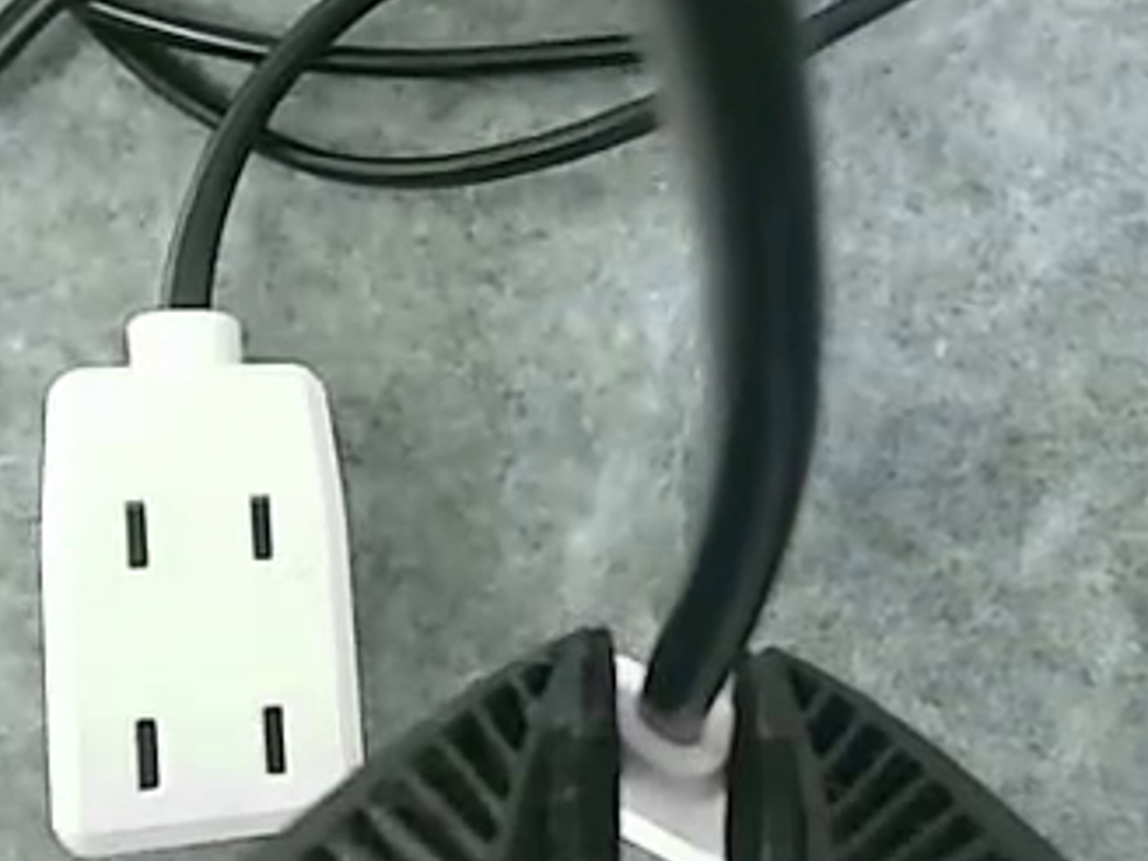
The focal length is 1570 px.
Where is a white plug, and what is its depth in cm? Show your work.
Position in the image: (201, 680)
Edge pixels: (179, 311), (210, 842)
Apparent size = √((210 − 179)² + (842 − 311)²) = 532 px
Physical size ≈ 5.8 cm
Distance = focal length × physical size / apparent size = 1570 × 5.8 / 532 = 17.1 cm
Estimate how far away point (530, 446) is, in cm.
18.3
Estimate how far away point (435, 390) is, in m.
0.184
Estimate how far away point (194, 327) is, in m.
0.177
